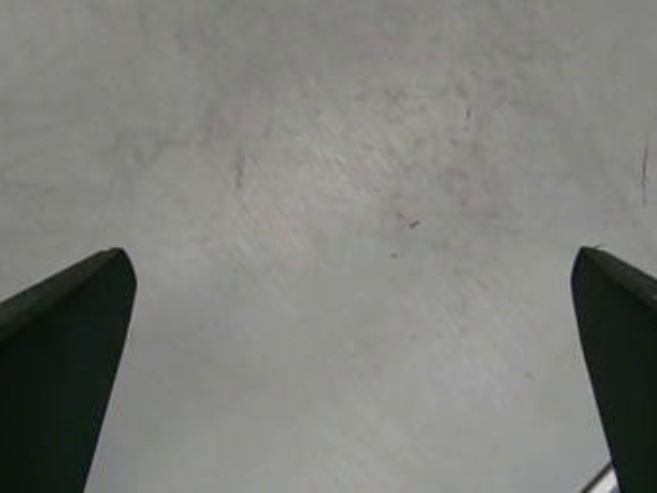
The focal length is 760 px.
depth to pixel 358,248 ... 45 centimetres
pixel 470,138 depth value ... 47 centimetres
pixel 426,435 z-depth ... 46 centimetres
